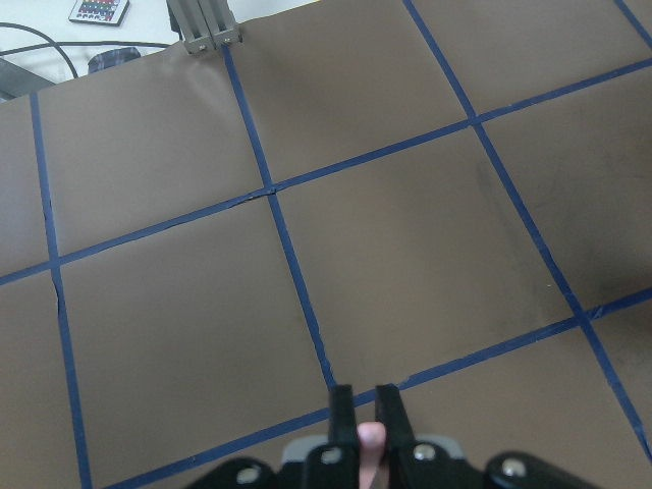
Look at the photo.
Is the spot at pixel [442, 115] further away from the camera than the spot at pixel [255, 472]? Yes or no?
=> Yes
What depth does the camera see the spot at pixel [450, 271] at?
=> Approx. 18.7in
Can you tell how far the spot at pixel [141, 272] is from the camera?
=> Approx. 19.5in
